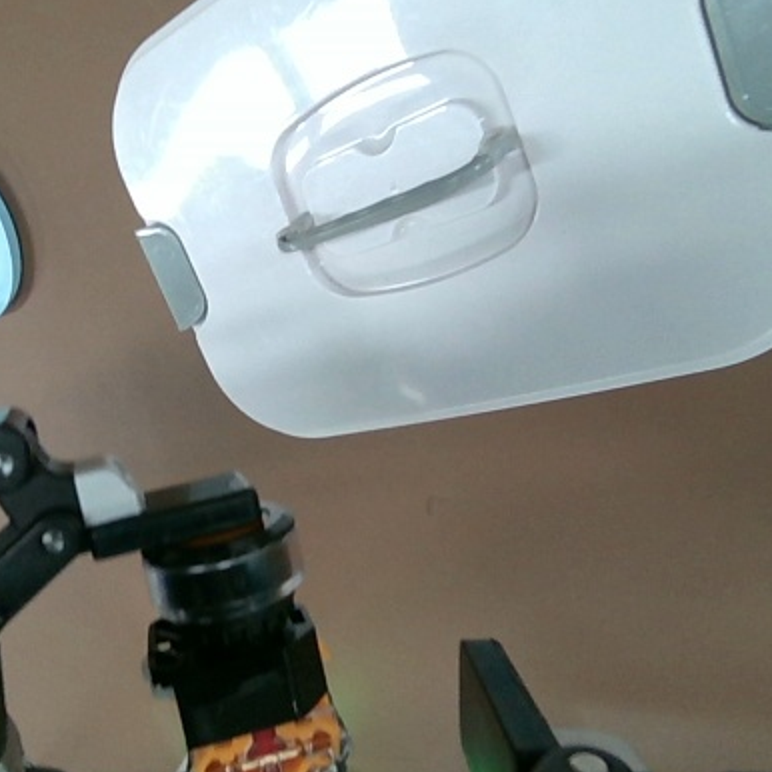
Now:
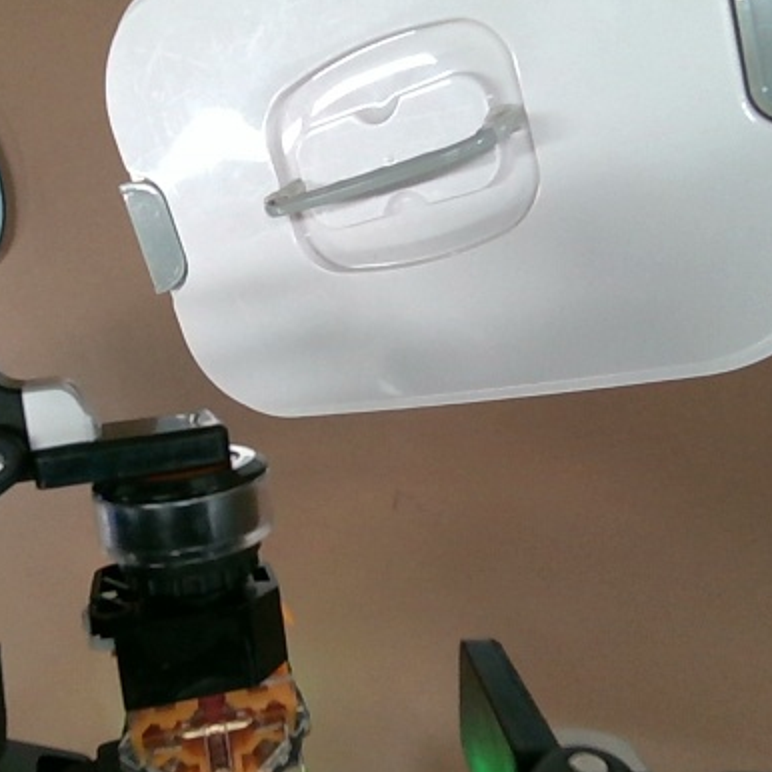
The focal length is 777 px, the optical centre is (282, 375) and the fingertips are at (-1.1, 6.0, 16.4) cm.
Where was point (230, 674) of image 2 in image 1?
[278, 710]
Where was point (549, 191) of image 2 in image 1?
[547, 206]
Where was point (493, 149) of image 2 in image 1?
[490, 171]
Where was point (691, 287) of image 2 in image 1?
[693, 286]
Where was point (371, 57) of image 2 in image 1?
[366, 91]
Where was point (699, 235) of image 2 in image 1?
[696, 236]
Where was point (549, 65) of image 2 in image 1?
[536, 87]
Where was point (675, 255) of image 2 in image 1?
[674, 257]
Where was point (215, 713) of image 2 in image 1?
[267, 745]
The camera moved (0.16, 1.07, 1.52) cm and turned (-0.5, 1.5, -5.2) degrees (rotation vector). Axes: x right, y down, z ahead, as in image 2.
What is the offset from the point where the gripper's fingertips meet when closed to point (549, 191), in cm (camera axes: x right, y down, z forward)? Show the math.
Same point in image 1: (547, 206)
Lens distortion: small
Without the rotation = (547, 206) rotated by (0.5, -1.5, 5.2) degrees = (539, 224)
Shift in y = 224 − 191 = 33 px
Pixels from centre = 224 − 375 = -151 px
Depth = (focal length × move down − pixels from centre × move ahead) ÷ shift = (777 × 1.07 − (-151) × 1.52) ÷ 33 = (831.39 − (-229.52)) ÷ 33 = 1060.91 ÷ 33 = 32.1 cm
Right of the camera = (x − centre x) × depth ÷ focal length = (549 − 282) × 32.1 ÷ 777 = 11.0 cm
Down from the camera = (y − centre y) × depth ÷ focal length = (191 − 375) × 32.1 ÷ 777 = -7.6 cm
Offset = (right, down, depth) − fingertips = (11.0, -7.6, 32.1) − (-1.1, 6.0, 16.4) = (12.1, -13.6, 15.7) cm
If I closed now, would that point be between the fingertips? no
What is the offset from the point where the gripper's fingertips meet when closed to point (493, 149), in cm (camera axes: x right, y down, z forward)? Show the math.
Same point in image 1: (490, 171)
Lens distortion: small
Without the rotation = (490, 171) rotated by (0.5, -1.5, 5.2) degrees = (487, 184)
Shift in y = 184 − 149 = 35 px
Pixels from centre = 184 − 375 = -191 px
Depth = (focal length × move down − pixels from centre × move ahead) ÷ shift = (777 × 1.07 − (-191) × 1.52) ÷ 35 = (831.39 − (-290.32)) ÷ 35 = 1121.71 ÷ 35 = 32.0 cm
Right of the camera = (x − centre x) × depth ÷ focal length = (493 − 282) × 32.0 ÷ 777 = 8.7 cm
Down from the camera = (y − centre y) × depth ÷ focal length = (149 − 375) × 32.0 ÷ 777 = -9.3 cm
Offset = (right, down, depth) − fingertips = (8.7, -9.3, 32.0) − (-1.1, 6.0, 16.4) = (9.8, -15.3, 15.6) cm
If I closed now, would that point be between the fingertips? no
